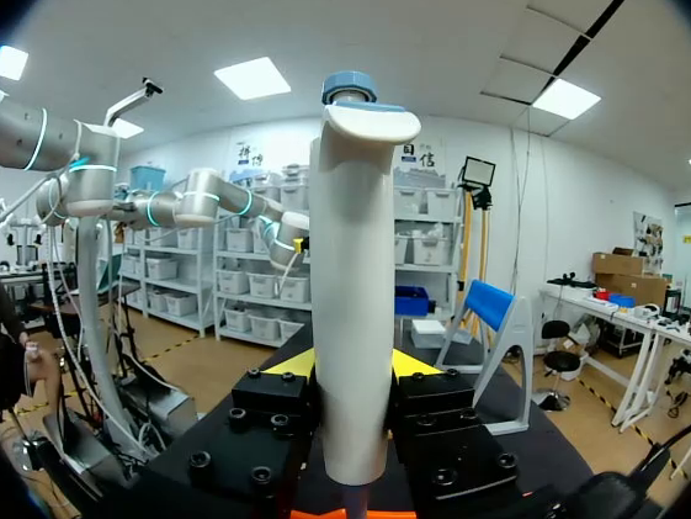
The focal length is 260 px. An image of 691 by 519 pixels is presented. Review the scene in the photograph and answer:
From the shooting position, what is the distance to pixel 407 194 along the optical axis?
2.119 meters

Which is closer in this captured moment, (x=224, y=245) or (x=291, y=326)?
(x=291, y=326)

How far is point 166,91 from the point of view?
71.90 inches

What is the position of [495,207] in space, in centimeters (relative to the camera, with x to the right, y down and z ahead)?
(162.2, -55.8, 243.9)

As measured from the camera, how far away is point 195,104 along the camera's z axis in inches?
88.11

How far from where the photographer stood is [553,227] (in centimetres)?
231.8

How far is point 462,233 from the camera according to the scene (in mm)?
1950

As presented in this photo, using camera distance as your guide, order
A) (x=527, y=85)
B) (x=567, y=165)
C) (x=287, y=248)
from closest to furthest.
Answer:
1. (x=287, y=248)
2. (x=527, y=85)
3. (x=567, y=165)

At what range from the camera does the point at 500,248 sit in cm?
244.3

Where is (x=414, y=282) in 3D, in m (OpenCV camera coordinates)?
(0.719, 0.245, 2.646)

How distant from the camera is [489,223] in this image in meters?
2.458

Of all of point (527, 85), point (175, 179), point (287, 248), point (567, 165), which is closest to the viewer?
point (287, 248)

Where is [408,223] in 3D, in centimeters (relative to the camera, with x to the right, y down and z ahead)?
(61.1, -34.9, 247.0)

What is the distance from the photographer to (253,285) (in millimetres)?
2398

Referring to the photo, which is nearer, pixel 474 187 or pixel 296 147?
pixel 474 187

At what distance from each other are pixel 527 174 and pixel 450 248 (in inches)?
54.52

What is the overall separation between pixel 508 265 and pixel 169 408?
307.9cm

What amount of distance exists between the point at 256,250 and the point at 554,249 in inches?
130.72

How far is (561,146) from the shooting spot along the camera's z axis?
2.228 meters

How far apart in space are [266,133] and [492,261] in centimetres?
303.0

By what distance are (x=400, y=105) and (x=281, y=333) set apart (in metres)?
2.649

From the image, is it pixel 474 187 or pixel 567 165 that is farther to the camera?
pixel 567 165

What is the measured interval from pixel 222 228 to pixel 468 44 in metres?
2.927
